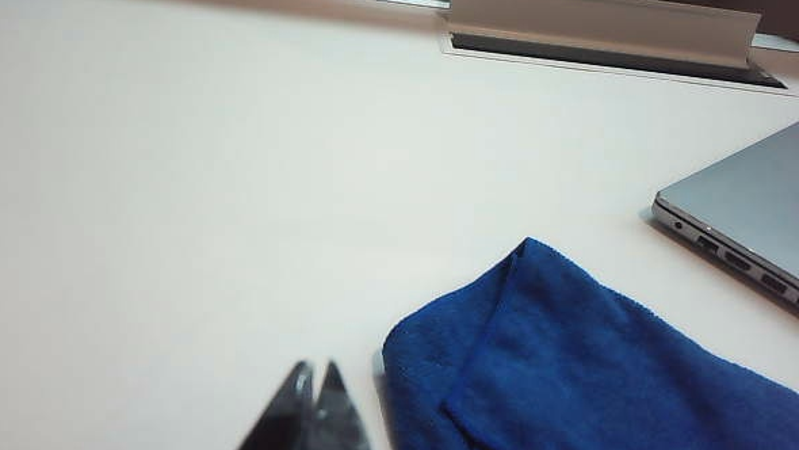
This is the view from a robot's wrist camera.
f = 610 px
need to line the fingers up with the blue rag near 532,365, which way, left or right? Answer: right
What's the forward offset of the blue rag near 532,365 from the fingertips along the tool axis? [centimeters] Just the number. Answer: 13.5
